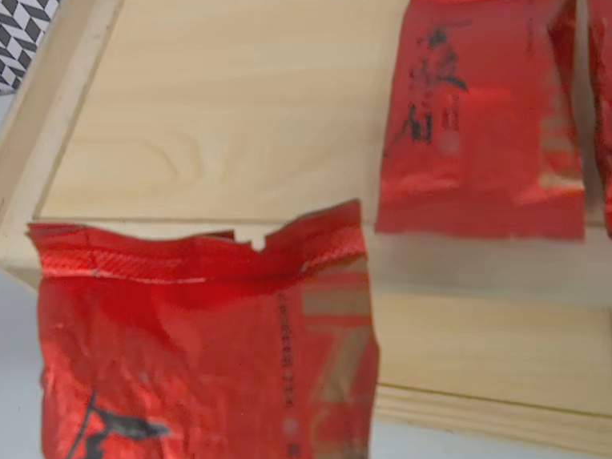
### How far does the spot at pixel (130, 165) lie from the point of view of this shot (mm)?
Depth: 220 mm.

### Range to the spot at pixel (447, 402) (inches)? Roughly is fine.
That's 13 in.

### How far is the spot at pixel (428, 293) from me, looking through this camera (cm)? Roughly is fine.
The spot at pixel (428, 293) sits about 18 cm away.

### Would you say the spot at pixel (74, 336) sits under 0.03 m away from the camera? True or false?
false

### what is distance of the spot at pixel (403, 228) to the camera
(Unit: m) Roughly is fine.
The camera is 0.18 m from the spot at pixel (403, 228).

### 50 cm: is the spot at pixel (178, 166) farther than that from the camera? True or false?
false

